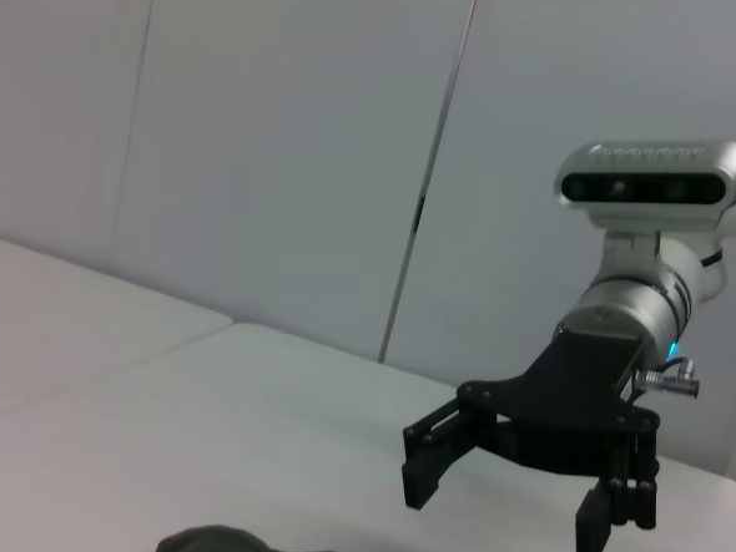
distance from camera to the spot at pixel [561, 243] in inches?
32.6 in

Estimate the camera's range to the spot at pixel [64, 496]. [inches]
18.3 in

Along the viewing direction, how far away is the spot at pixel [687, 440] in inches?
32.2 in

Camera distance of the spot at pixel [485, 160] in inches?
32.9 in

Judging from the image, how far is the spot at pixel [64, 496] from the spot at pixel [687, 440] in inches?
24.9 in

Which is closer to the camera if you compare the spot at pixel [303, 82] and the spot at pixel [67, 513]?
The spot at pixel [67, 513]

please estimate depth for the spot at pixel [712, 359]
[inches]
31.5 in

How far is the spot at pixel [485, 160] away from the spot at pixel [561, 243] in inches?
4.8 in

